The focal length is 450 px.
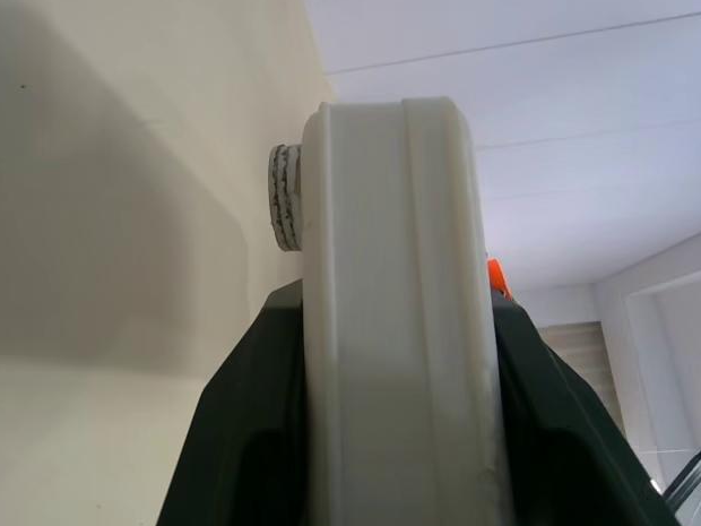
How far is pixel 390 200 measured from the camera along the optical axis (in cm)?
6.9

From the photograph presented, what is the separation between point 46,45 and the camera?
116mm

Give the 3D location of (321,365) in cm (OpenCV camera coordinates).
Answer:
(-0.4, 1.4, 6.3)

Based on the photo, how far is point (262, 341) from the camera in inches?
2.66

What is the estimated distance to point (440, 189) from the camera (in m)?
0.07

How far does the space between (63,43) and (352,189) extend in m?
0.11

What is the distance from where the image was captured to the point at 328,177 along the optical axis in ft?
0.23

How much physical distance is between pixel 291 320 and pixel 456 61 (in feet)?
1.95

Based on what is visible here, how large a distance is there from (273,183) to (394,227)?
2.9 cm

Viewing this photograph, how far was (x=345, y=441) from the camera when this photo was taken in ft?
0.20

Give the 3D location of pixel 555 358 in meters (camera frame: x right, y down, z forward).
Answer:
(0.030, 0.014, 0.065)

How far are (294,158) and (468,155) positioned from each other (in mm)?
31

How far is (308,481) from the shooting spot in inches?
2.37

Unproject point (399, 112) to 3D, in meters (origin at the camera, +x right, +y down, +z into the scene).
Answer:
(0.008, -0.025, 0.074)

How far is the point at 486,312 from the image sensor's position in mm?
64

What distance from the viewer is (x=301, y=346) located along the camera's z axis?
0.221 ft
